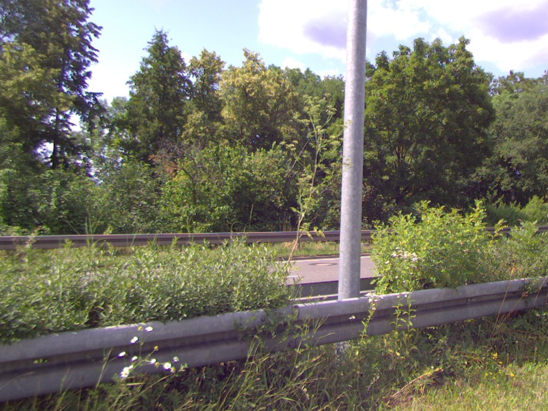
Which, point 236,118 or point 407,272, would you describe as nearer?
point 407,272

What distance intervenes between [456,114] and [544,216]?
25.9ft

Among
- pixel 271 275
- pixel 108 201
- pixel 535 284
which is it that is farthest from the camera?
pixel 108 201

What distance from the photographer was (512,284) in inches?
172

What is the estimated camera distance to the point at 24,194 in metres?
15.6

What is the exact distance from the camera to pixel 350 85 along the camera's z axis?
11.8ft

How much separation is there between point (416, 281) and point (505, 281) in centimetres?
94

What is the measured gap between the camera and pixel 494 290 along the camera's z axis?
4.33 m

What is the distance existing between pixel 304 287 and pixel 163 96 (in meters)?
32.5

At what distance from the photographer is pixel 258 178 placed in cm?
2009

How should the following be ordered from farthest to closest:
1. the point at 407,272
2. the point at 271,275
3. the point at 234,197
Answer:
the point at 234,197, the point at 271,275, the point at 407,272

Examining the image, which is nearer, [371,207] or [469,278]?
[469,278]

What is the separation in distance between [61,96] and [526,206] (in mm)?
30704

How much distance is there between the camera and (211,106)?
133 feet

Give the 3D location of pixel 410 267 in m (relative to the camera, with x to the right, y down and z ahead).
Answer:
(1.19, 0.51, 4.03)

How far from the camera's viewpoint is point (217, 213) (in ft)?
59.0

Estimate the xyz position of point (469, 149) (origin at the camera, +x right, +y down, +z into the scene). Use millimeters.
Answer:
(9395, -2590, 22180)

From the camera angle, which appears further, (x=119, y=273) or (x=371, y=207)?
(x=371, y=207)

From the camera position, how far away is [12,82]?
108 feet

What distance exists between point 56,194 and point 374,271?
13.4 metres

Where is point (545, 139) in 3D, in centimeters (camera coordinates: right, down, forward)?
(1898, -445, 3169)

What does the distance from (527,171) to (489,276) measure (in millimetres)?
31336

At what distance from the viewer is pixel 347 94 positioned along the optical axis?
3550 mm
